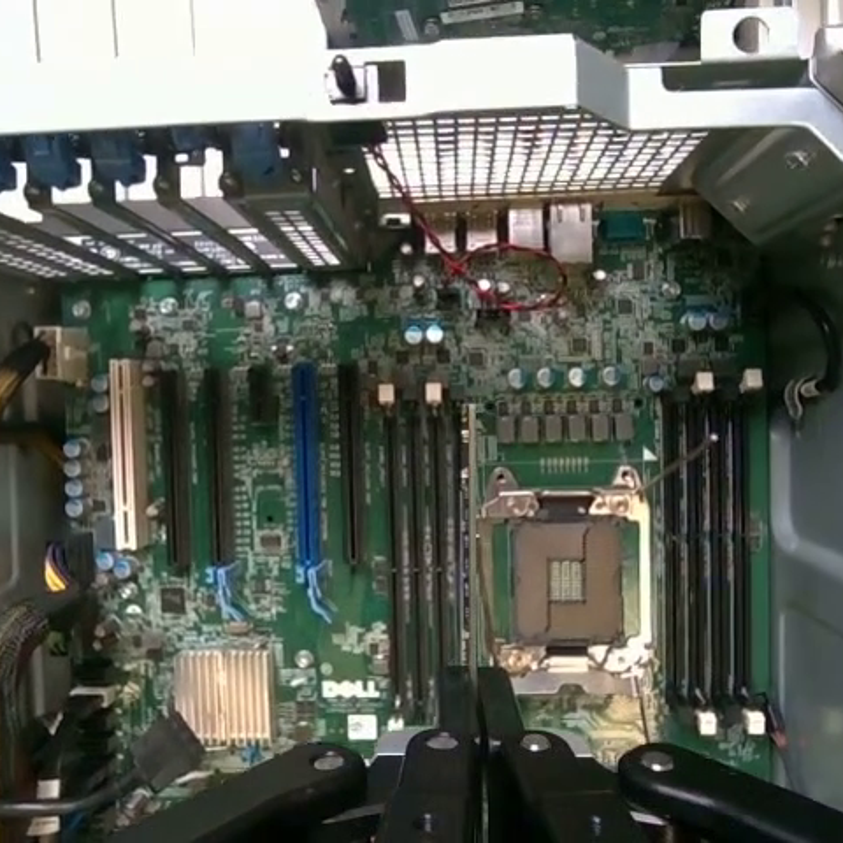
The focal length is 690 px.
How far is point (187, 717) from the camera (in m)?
0.315
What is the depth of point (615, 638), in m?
0.307
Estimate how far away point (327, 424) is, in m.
0.314
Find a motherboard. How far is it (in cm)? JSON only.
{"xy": [346, 483], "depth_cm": 30.6}
